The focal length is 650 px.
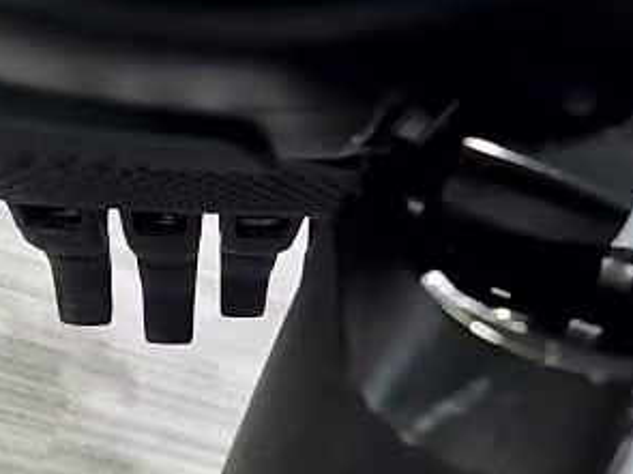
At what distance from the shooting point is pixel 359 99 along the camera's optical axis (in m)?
0.069

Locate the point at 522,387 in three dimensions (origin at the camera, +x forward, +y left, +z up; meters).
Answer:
(0.071, -0.022, -0.016)

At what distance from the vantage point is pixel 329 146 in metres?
0.074

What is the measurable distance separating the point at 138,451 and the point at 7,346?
0.509ft

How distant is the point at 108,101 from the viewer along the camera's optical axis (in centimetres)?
6.4

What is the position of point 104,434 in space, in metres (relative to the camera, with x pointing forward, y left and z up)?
(0.568, 0.196, -0.182)

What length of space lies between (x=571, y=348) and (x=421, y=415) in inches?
0.68

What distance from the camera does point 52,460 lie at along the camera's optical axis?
0.544 metres

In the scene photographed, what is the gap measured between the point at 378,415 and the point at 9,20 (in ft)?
0.181

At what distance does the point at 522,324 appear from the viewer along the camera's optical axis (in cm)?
7.2

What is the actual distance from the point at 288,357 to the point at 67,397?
1.789 ft

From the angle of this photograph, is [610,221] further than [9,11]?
Yes

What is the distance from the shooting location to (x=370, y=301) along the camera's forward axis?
0.252ft

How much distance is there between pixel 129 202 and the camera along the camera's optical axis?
0.298 ft

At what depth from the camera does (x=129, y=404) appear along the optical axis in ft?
1.921

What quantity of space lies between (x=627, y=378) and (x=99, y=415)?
1.885 ft

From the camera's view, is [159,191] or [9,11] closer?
[9,11]

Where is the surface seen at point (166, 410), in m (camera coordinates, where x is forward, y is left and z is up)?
(0.593, 0.143, -0.165)

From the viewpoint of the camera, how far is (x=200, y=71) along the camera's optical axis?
0.063m

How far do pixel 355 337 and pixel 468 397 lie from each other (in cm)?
1.5
